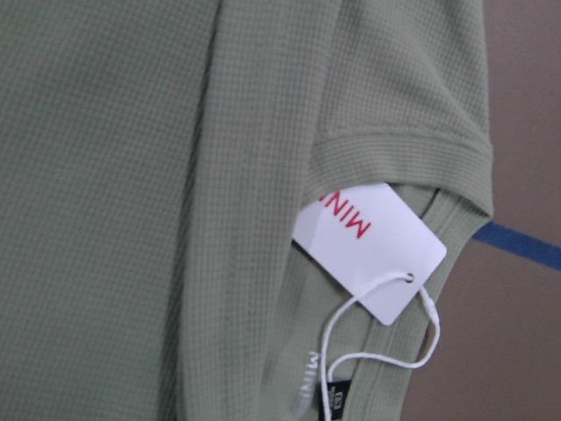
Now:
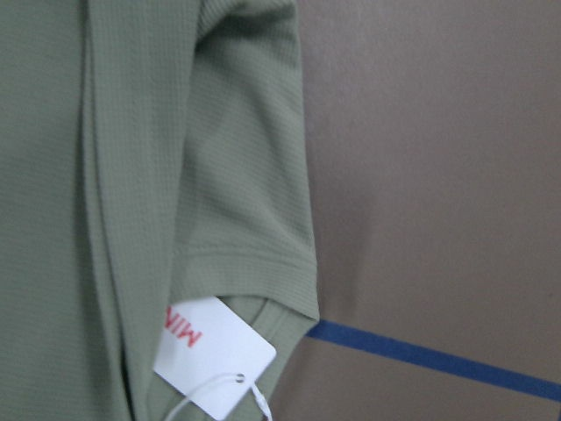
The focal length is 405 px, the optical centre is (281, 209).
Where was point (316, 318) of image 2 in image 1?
[490, 214]
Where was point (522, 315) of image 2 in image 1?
out of view
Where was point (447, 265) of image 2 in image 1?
out of view
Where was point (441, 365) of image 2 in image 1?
out of view
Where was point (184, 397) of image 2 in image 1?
[351, 296]
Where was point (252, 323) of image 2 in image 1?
[423, 216]
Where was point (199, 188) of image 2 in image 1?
[373, 54]
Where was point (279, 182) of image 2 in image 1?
[456, 56]
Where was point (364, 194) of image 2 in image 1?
[535, 81]
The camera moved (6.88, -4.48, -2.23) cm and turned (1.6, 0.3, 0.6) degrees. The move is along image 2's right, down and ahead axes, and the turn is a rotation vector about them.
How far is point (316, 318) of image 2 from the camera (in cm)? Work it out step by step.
Match in image 1: (490, 214)
Lens distortion: small
Without the rotation = (490, 214) rotated by (-1.6, -0.3, -0.6) degrees = (488, 223)
Shift in x = 488 - 316 = 172 px
Pixels from centre = 488 - 281 = 207 px
Depth = (focal length * move right - pixels from centre * move ahead) / shift = (405 * 6.88 - 207 * (-2.23)) / 172 = (2786.4 - (-461.61)) / 172 = 3248.01 / 172 = 18.9 cm
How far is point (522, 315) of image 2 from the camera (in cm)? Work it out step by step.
Match in image 1: out of view, so can't triangulate
Depth by eye ≈ 22.8 cm
